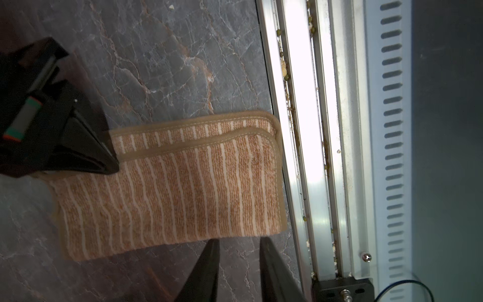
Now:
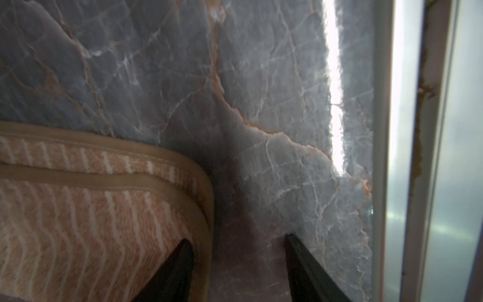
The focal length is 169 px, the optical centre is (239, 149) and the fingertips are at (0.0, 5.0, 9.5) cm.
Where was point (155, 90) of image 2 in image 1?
[181, 108]
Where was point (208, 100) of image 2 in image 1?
[206, 112]
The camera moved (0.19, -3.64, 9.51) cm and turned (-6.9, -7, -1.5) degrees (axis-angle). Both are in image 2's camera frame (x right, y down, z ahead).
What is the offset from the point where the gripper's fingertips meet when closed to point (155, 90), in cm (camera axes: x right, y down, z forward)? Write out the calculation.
Same point in image 1: (181, 108)
Lens distortion: small
Without the rotation = (181, 108) rotated by (6.9, 7, 1.5) degrees = (203, 86)
Parallax in x = 203 - 155 = 48 px
Pixels from centre = 203 - 239 = -36 px
Depth = (focal length * move right - pixels from centre * move ahead) / parallax = (169 * 0.19 - (-36) * 9.51) / 48 = (32.11 - (-342.36)) / 48 = 374.47 / 48 = 7.8 cm
Right of the camera: about -3.9 cm
Down from the camera: about -2.5 cm
From the fingertips = (right, down, depth) - fingertips = (-3.9, -2.5, 7.8) - (0.0, 5.0, 9.5) = (-3.9, -7.5, -1.7) cm
Is that point where the fingertips would close? no
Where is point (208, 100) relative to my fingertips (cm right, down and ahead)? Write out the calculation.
Same point in image 1: (206, 112)
Lens distortion: small, but non-square pixels can throw off triangulation
Depth by eye: about 7.7 cm
Right of the camera = (x - centre x) * depth / focal length = (208 - 239) * 7.7 / 169 = -1.4 cm
Down from the camera = (y - centre y) * depth / focal length = (100 - 149) * 7.7 / 169 = -2.2 cm
From the fingertips = (right, down, depth) - fingertips = (-1.4, -2.2, 7.7) - (0.0, 5.0, 9.5) = (-1.4, -7.2, -1.8) cm
Is that point where the fingertips would close? no
